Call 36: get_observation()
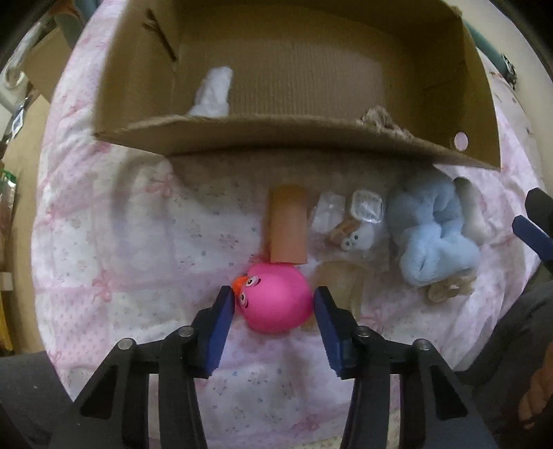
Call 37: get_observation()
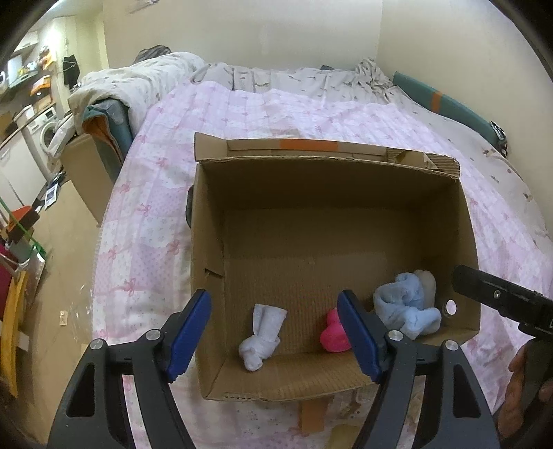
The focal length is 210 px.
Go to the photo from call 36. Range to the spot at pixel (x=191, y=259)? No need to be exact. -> That's 0.12m.
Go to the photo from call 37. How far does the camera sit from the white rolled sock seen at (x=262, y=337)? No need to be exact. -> Roughly 0.20m from the viewpoint.
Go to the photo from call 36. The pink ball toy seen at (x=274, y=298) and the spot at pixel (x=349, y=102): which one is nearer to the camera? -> I'd say the pink ball toy seen at (x=274, y=298).
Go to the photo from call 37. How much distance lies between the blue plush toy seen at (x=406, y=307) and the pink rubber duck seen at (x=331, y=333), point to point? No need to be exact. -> I'd say 0.09m.
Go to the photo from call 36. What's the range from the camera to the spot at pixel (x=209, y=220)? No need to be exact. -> Estimated at 0.13m.
